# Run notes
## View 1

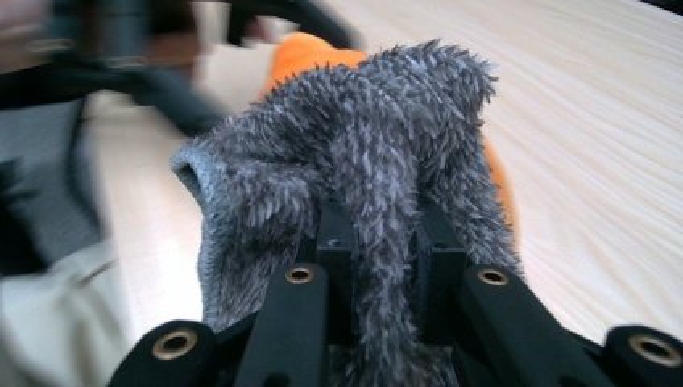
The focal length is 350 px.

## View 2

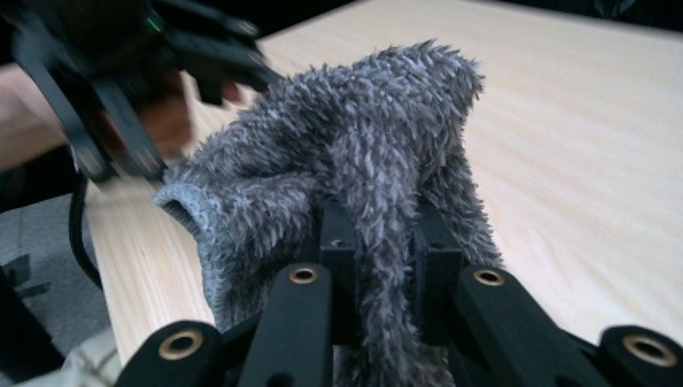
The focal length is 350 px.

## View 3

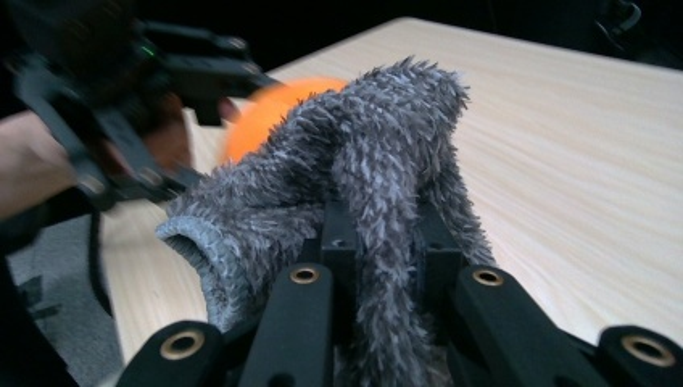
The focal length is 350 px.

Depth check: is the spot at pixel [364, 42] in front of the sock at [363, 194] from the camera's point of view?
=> no
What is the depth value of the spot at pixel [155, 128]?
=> 19.9 centimeters
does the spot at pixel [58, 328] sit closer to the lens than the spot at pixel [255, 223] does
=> no
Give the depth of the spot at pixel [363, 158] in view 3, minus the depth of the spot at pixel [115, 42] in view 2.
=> -8.2 centimeters
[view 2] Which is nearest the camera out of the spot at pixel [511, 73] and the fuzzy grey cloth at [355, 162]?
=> the fuzzy grey cloth at [355, 162]
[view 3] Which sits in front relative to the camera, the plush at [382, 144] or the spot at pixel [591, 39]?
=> the plush at [382, 144]
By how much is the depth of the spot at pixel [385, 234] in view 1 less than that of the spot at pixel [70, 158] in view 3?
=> 6.7 centimeters
